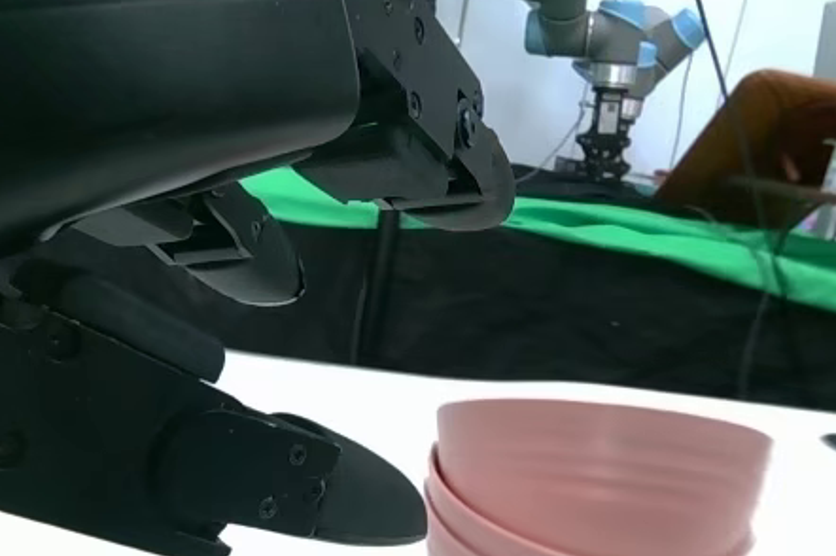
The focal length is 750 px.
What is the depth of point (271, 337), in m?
0.852
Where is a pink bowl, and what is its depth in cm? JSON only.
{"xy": [625, 485], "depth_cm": 22.8}
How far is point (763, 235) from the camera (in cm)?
98.3
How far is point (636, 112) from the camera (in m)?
1.357
